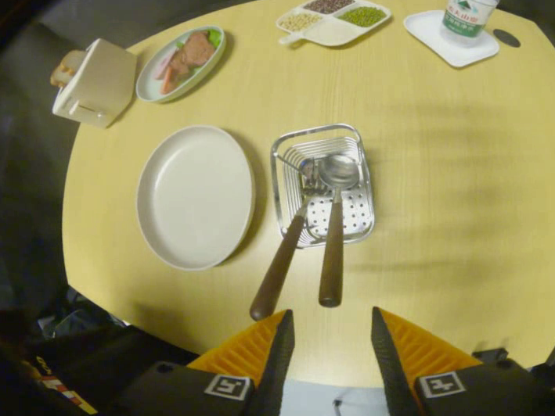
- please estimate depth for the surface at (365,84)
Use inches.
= 11.7
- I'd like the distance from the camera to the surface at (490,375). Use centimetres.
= 4.4
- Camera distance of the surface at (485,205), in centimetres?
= 22.8
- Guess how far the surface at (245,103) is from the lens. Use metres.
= 0.355
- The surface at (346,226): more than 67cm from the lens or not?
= Nope
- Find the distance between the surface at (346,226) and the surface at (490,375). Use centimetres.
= 23.5
